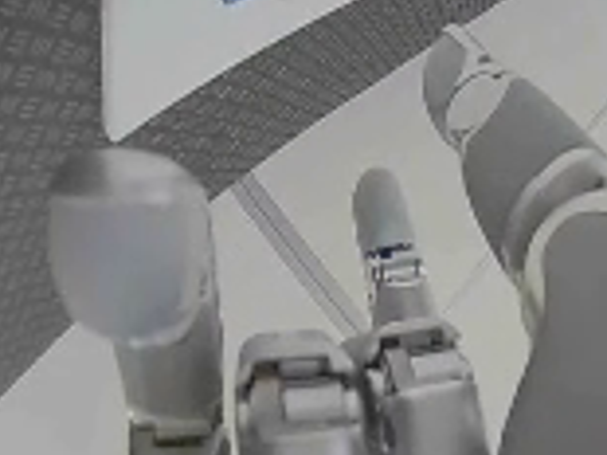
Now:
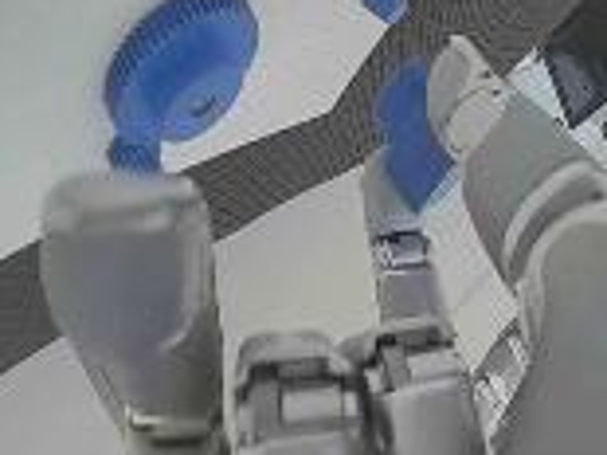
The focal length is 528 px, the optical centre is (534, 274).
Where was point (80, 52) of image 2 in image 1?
out of view
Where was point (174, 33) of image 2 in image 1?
out of view
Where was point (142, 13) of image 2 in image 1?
out of view
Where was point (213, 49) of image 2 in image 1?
out of view
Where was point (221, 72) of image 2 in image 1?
out of view
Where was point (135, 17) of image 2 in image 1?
out of view
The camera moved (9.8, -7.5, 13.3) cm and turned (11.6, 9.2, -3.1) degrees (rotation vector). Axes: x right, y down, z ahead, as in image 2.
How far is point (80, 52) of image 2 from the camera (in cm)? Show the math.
Match in image 1: out of view, so can't triangulate
Depth ≈ 12.3 cm
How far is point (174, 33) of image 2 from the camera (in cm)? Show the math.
Match in image 1: out of view, so can't triangulate
Depth ≈ 14.3 cm
